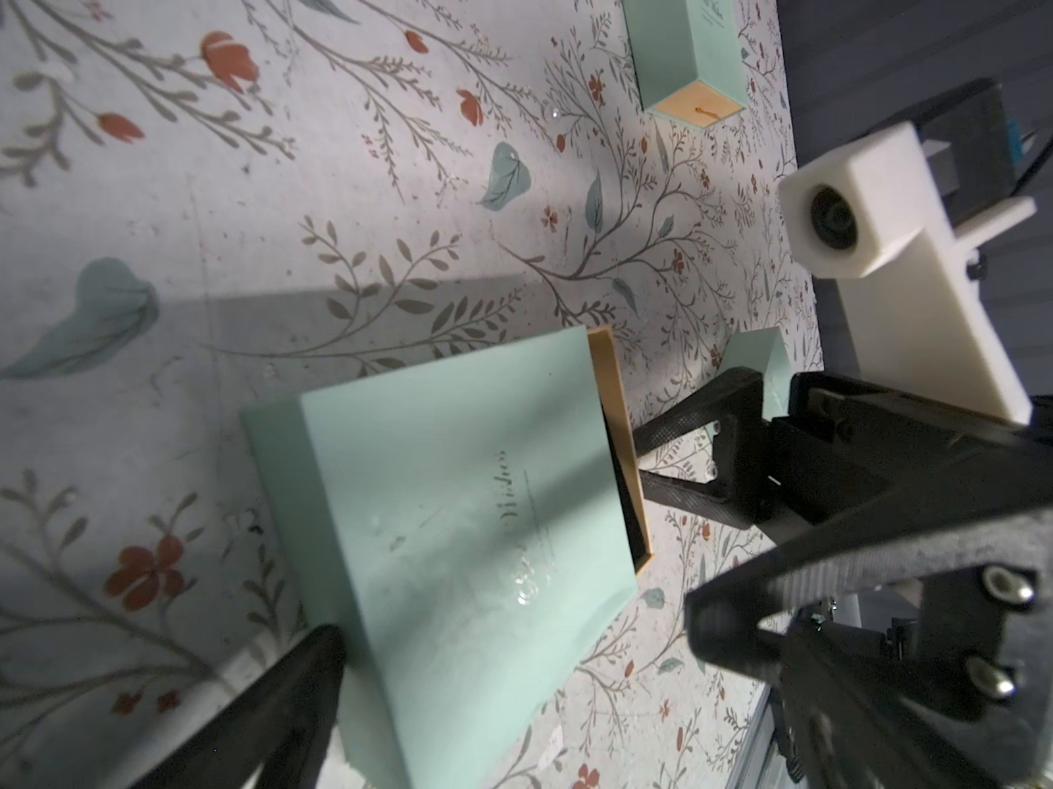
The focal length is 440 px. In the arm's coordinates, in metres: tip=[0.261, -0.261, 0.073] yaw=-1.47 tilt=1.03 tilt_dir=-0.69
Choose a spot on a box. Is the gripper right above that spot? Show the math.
Box: at (439, 472)
Spot straight below the gripper: (500, 626)
Error right in the image: about -0.020 m
Error up in the image: about 0.035 m
Image right, in the arm's axes = (cos(yaw), sin(yaw)) = (cos(-1.47), sin(-1.47)) = (0.101, -0.995)
Image up, in the arm's axes = (-sin(yaw), cos(yaw)) = (0.995, 0.101)
Move = error right * image right + error up * image up = -0.020 * (0.101, -0.995) + 0.035 * (0.995, 0.101) = (0.033, 0.023) m
Goal = tip + move = (0.261, -0.261) + (0.033, 0.023) = (0.294, -0.238) m
Distance to move = sqrt(0.033^2 + 0.023^2) = 0.040 m
Lined up (within 0.02 m)? 0.040 >= 0.02, so no
